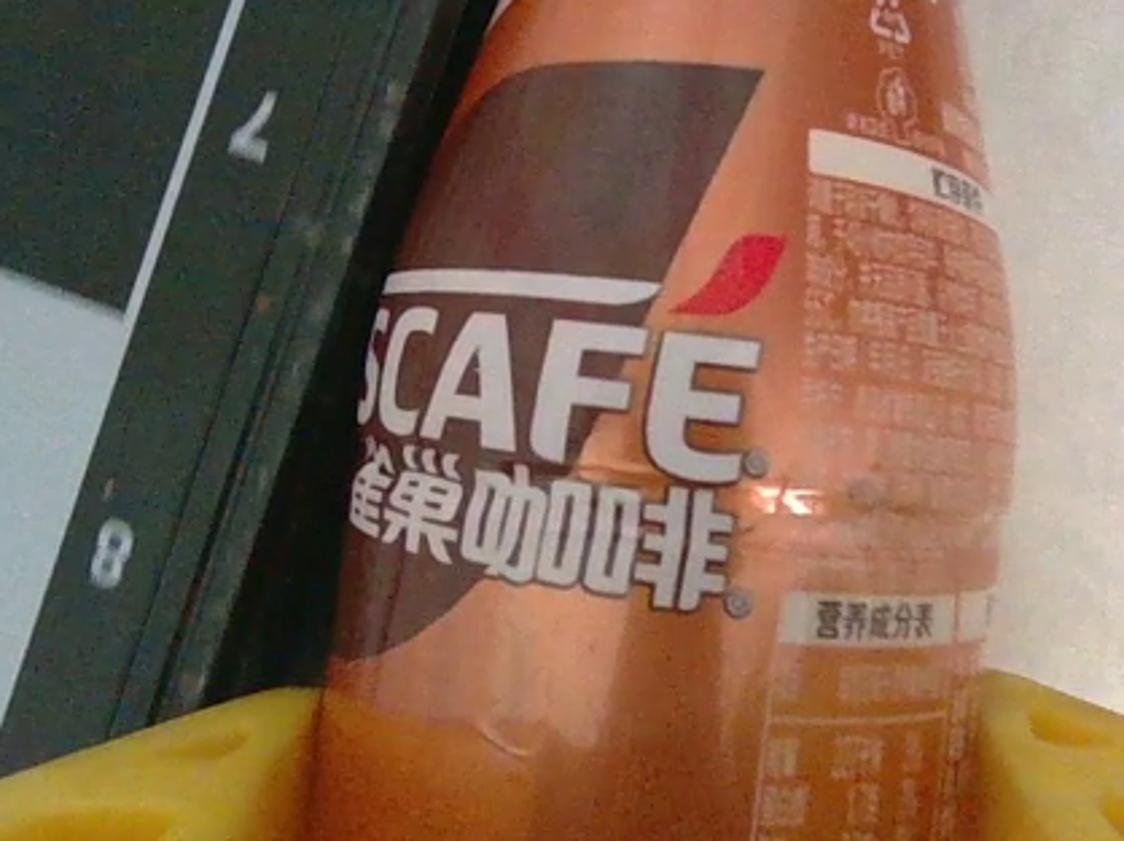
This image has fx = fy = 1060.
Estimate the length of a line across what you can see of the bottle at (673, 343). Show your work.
Physical size ≈ 4.8 cm
Edge pixels: (381, 308), (1011, 384)
Size in the image = sqrt((1011 - 381)^2 + (384 - 308)^2) = 635 px
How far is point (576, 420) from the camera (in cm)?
6.9
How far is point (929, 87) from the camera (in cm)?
7.9
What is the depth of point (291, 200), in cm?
8.9
